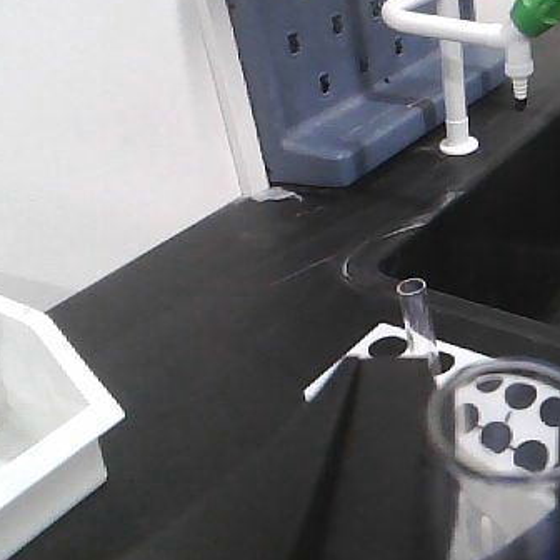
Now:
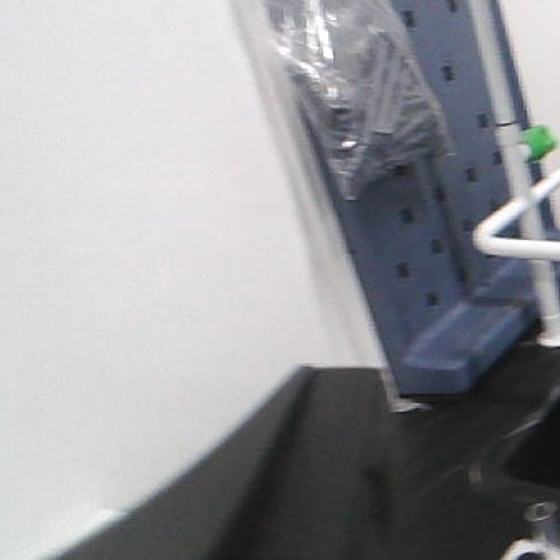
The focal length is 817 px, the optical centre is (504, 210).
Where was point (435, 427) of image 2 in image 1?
[308, 219]
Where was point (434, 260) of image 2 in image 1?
[332, 40]
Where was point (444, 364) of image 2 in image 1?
[327, 153]
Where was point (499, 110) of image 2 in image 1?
out of view
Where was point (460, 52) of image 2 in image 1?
out of view
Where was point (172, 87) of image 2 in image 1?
out of view
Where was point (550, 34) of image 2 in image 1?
out of view
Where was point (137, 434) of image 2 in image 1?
out of view
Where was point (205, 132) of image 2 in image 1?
out of view
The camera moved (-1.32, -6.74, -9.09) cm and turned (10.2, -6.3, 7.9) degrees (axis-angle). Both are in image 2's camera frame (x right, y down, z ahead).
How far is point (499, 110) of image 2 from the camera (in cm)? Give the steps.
In image 1: out of view, so can't triangulate
Estimated depth ≈ 92.0 cm
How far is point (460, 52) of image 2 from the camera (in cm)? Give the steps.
In image 1: out of view, so can't triangulate
Estimated depth ≈ 107.2 cm
